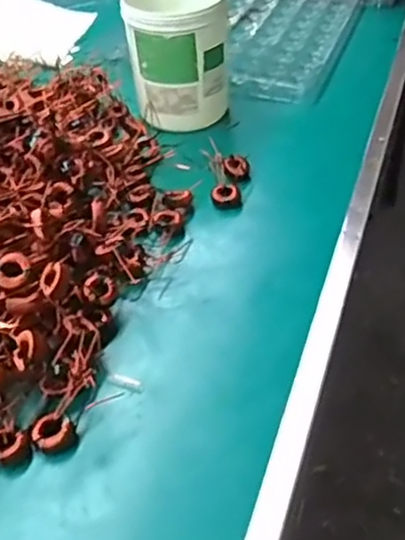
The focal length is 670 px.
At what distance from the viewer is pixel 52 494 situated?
1.446ft

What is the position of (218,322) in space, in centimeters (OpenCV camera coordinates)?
(1.3, 4.0, 52.9)

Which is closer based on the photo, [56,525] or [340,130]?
[56,525]

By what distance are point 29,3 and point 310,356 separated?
699mm

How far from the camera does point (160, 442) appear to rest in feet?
1.504

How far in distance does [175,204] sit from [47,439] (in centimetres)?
24.3

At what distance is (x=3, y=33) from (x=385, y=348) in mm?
920

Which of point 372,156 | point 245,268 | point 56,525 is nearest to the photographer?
point 56,525

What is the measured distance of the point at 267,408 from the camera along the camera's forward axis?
47.6 centimetres

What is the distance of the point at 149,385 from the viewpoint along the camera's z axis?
0.493m

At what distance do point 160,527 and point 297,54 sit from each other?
0.588m

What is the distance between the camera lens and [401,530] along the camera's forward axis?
113.4 cm

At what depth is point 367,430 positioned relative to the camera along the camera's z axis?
1.244 meters

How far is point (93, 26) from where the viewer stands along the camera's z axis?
0.889 m

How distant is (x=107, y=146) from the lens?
0.625m

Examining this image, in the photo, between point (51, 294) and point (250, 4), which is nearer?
point (51, 294)

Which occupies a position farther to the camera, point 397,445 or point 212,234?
point 397,445

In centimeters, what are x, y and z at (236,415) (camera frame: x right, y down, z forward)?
(2.4, 9.9, 47.3)

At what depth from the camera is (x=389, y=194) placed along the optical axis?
151.8 cm

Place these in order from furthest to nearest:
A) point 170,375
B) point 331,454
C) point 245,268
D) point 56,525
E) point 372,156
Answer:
point 331,454 > point 372,156 > point 245,268 > point 170,375 > point 56,525

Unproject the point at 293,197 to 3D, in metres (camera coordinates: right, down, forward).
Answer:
(0.088, -0.070, 0.634)

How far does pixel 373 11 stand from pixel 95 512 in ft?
2.467

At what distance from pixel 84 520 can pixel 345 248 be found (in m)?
0.291
